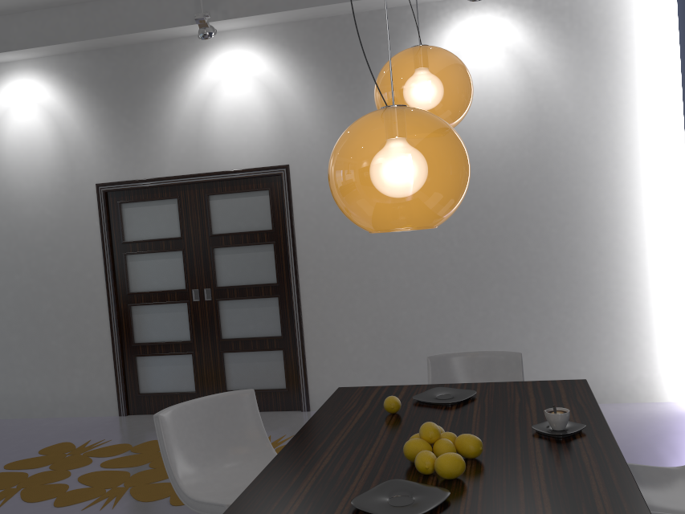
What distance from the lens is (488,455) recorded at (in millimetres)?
2252

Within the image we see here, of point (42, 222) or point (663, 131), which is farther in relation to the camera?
point (42, 222)

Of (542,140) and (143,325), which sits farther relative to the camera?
(143,325)

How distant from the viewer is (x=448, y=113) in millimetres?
2457

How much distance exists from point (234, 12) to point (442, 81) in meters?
3.62

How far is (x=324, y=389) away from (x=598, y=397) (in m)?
2.18

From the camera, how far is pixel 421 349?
573 centimetres

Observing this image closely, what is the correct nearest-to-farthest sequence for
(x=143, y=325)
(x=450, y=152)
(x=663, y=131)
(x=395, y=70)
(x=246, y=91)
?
(x=450, y=152) → (x=395, y=70) → (x=663, y=131) → (x=246, y=91) → (x=143, y=325)

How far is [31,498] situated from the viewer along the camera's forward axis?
4472mm

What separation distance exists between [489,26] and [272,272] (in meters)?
2.62

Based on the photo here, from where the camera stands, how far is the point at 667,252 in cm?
526

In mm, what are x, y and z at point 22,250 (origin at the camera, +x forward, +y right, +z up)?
(6461, -2870, 61)

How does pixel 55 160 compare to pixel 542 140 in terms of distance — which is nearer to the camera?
pixel 542 140

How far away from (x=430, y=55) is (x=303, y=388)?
400 centimetres

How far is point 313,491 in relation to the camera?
2086 millimetres

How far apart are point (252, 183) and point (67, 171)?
170 centimetres

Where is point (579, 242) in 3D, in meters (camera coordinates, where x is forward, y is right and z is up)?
(5.40, 1.81, 0.11)

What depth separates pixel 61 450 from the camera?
5437 mm

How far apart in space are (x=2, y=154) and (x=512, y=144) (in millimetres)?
4460

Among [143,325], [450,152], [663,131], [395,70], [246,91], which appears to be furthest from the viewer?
[143,325]

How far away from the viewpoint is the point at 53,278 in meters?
6.41

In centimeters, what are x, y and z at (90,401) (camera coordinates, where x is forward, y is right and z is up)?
(642, -225, -130)

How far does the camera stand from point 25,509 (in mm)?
4298
